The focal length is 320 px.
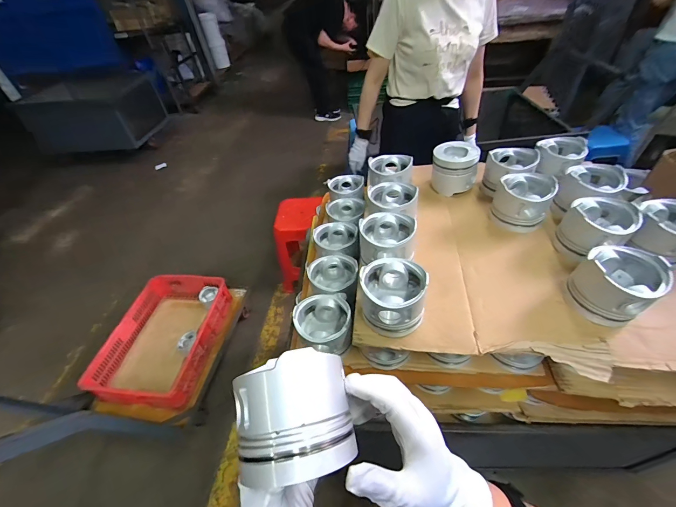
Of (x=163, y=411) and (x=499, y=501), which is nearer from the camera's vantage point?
(x=499, y=501)

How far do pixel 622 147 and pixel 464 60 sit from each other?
1.200 meters

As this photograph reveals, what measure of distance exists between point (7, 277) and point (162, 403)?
64.70 inches

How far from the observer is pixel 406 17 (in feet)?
3.305

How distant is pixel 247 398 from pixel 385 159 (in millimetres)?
665

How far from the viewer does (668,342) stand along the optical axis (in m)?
0.475

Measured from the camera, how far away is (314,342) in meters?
0.545

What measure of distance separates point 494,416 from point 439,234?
482mm

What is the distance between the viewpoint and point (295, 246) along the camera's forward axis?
1646 millimetres

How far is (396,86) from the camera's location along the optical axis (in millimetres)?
1190

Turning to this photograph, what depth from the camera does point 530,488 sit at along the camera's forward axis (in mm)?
1106

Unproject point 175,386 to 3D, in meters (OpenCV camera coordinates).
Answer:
(-0.666, 0.545, 1.298)

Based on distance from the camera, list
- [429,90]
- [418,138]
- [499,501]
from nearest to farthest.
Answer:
1. [499,501]
2. [429,90]
3. [418,138]

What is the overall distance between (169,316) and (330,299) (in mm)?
1318

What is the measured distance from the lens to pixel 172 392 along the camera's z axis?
124.7 cm

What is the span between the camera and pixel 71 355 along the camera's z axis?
1.685 m

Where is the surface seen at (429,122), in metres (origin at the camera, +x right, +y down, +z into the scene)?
(0.344, -0.492, 1.192)

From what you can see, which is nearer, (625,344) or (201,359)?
(625,344)

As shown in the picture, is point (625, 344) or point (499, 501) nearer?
point (499, 501)

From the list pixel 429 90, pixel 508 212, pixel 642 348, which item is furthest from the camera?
pixel 429 90

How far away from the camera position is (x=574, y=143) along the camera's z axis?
0.705 m

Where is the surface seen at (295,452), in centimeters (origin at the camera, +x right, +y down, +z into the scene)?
(-3.5, 16.4, 26.1)

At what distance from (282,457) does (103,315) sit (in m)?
2.276
